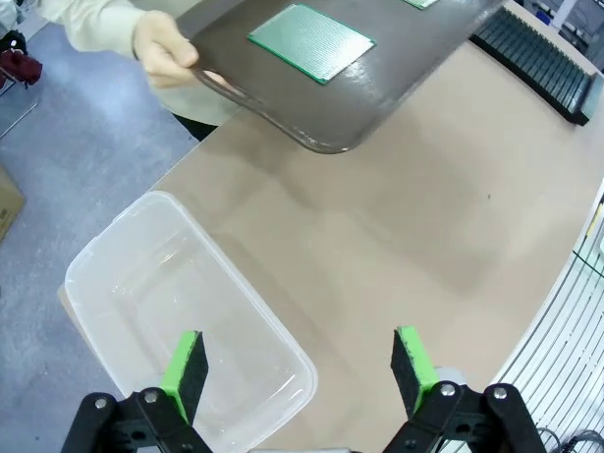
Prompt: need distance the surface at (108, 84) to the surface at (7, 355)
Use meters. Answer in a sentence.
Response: The Euclidean distance from the surface at (108, 84) to the surface at (7, 355) measures 1.59m.

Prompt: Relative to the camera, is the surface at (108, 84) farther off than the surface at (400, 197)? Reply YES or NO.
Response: YES

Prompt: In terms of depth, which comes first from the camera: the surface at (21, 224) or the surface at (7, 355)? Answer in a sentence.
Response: Of the surface at (21, 224) and the surface at (7, 355), the lower depth value goes to the surface at (7, 355).

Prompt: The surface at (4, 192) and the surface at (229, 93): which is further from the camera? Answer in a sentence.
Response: Of the surface at (4, 192) and the surface at (229, 93), the more distant from the viewpoint is the surface at (4, 192).

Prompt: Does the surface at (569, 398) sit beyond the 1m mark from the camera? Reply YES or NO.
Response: NO

